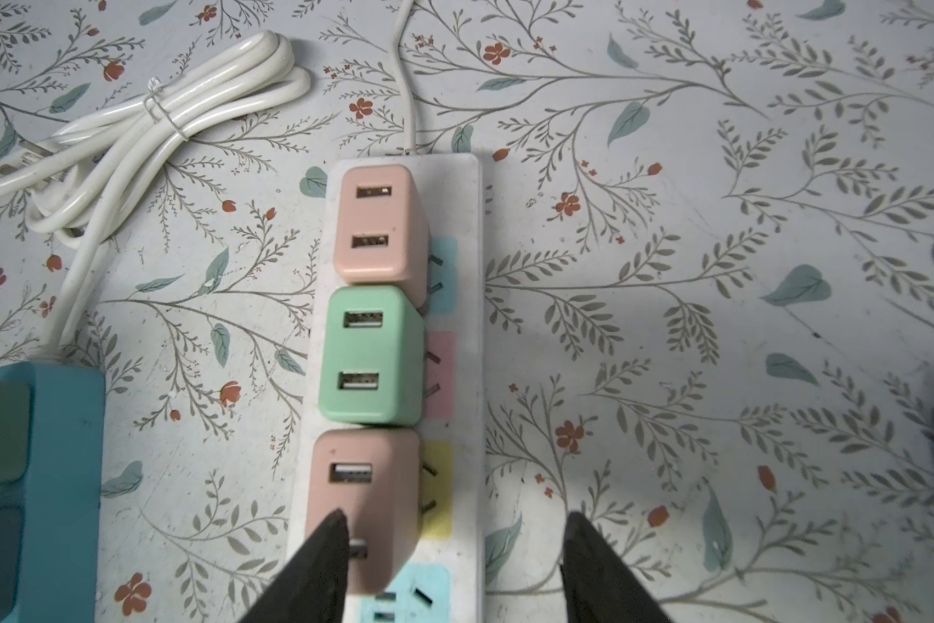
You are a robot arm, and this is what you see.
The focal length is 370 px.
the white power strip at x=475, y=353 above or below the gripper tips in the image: Above.
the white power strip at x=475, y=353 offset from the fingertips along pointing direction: 0.073 m.
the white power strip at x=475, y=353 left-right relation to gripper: Right.
